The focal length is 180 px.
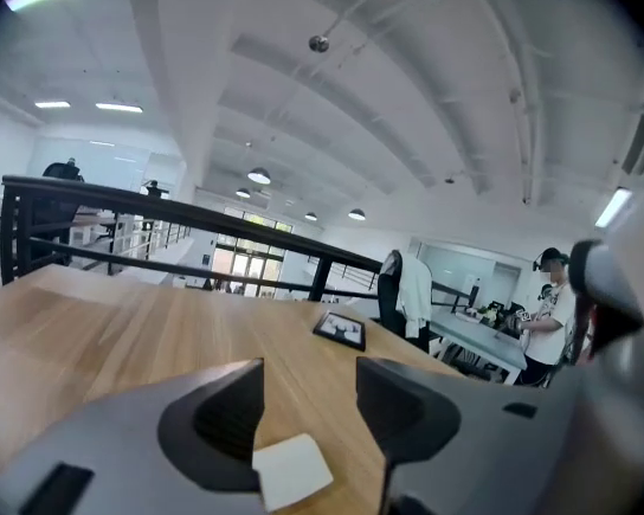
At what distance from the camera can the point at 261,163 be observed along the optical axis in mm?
4906

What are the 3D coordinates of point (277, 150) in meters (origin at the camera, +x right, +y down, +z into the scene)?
(-1.124, -2.819, 4.257)

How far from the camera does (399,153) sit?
136.04 inches

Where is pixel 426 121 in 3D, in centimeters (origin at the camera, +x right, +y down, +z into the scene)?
(177.6, -230.5, 241.3)

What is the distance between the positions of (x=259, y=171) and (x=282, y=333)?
373.7 cm

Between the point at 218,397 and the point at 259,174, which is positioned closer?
the point at 218,397

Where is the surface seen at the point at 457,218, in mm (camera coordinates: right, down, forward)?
(3395, -1019, 3904)

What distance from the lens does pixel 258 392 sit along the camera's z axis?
0.236 ft

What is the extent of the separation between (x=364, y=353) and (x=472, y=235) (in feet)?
15.949

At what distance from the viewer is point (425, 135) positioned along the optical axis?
2724 millimetres

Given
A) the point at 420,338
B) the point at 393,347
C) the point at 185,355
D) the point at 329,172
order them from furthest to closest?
1. the point at 329,172
2. the point at 420,338
3. the point at 393,347
4. the point at 185,355

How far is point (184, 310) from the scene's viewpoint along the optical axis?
35.8 centimetres

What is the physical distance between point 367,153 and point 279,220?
4.054 meters

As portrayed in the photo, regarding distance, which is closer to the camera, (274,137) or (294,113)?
(294,113)

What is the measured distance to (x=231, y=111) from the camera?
2960 millimetres

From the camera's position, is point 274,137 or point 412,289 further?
point 274,137

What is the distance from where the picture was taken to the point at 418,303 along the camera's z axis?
84.8 cm

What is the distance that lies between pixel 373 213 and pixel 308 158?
2.709 m

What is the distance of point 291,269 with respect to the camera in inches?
273.50

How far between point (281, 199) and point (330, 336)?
6.463m

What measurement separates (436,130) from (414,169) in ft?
4.265

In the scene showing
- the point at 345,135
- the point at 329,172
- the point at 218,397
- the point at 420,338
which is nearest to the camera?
the point at 218,397

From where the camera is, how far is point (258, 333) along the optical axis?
0.391 m
